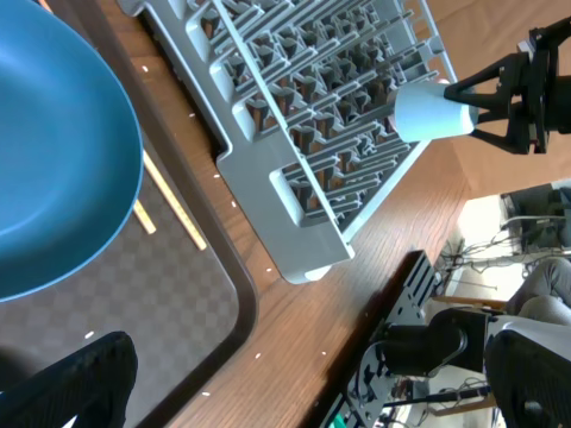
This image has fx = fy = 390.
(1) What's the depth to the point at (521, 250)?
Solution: 2851 millimetres
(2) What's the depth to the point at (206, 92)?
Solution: 364 millimetres
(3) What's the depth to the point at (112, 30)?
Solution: 350 millimetres
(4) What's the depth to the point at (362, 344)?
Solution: 496 millimetres
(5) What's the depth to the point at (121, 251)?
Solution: 321 millimetres
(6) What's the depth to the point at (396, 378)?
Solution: 510 millimetres
